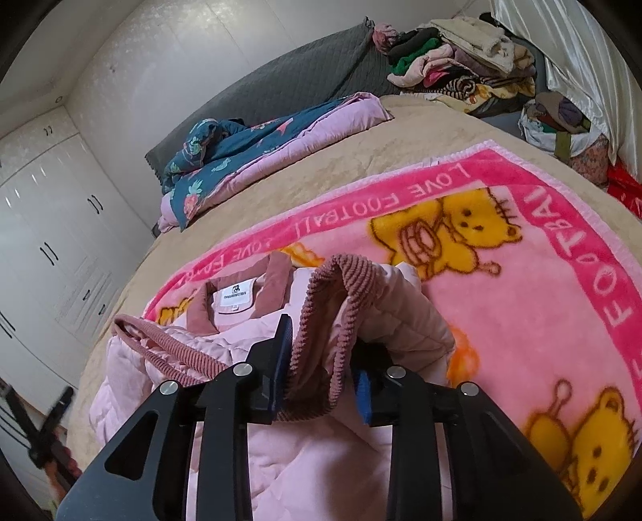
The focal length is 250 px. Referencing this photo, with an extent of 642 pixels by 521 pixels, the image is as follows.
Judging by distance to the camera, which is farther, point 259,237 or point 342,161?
point 342,161

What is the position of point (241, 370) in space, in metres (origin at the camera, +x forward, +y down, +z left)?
(0.071, 0.035, 0.025)

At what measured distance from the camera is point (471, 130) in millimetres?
511

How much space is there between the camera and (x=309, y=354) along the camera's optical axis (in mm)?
84

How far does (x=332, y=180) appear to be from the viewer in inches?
26.15

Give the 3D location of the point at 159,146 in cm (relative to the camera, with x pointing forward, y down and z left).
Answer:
(163.4, -101.9, 140.0)

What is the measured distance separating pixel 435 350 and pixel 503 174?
39.5 centimetres

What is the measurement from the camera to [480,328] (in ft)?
0.665

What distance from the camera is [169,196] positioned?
4.115ft

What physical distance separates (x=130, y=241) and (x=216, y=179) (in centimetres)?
182.0

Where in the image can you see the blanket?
[542, 301]

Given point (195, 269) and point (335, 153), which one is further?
point (335, 153)

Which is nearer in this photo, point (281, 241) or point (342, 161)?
point (281, 241)

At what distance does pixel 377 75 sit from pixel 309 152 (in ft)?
3.217

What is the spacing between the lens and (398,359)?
0.096m

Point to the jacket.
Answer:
[241, 333]

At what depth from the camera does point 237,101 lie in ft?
4.723

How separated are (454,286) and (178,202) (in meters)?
1.363

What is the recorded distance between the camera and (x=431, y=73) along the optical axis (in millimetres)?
891
